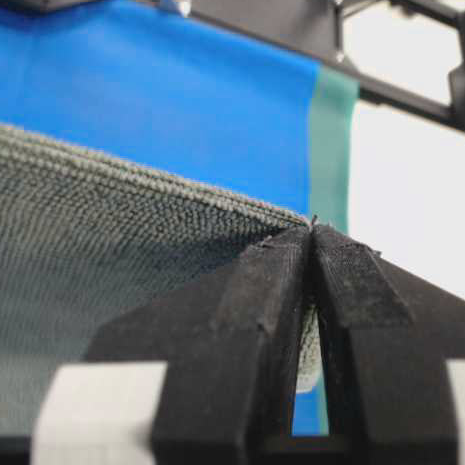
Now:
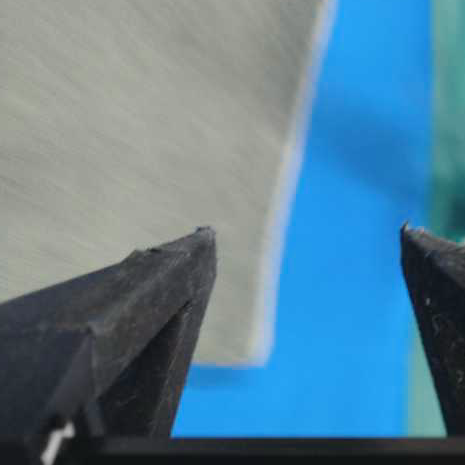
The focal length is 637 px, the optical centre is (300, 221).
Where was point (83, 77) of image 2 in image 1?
out of view
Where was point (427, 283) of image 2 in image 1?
on the gripper
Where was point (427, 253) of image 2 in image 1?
on the gripper
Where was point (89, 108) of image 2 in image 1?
out of view
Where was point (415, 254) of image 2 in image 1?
on the gripper
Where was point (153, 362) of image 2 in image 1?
on the gripper
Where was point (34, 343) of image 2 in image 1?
on the gripper
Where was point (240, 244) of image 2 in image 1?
out of view
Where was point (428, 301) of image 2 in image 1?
on the gripper
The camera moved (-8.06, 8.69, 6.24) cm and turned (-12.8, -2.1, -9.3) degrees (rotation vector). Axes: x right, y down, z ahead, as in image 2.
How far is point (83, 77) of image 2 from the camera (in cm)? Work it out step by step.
Same point in image 1: out of view, so can't triangulate
Depth ≈ 28.5 cm
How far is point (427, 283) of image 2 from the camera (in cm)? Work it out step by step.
Same point in image 1: it moves with the camera, so can't triangulate
Depth ≈ 12.8 cm
